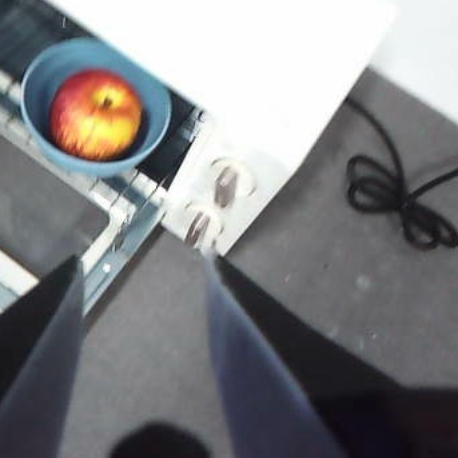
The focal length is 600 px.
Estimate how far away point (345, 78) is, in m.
0.451
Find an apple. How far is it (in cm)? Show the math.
Pixel: (96, 108)
Endpoints: (81, 156), (110, 71)
Apparent size = √((110 - 81)² + (156 - 71)²) = 90 px
True size ≈ 7.3 cm
Depth = focal length × true size / apparent size = 600 × 7.3 / 90 = 48.7 cm
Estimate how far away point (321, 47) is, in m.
0.462
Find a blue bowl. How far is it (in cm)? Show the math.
Pixel: (67, 58)
Endpoints: (28, 67), (150, 152)
Apparent size = √((150 - 28)² + (152 - 67)²) = 149 px
True size ≈ 11.8 cm
Depth = focal length × true size / apparent size = 600 × 11.8 / 149 = 47.5 cm
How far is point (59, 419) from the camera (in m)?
0.091
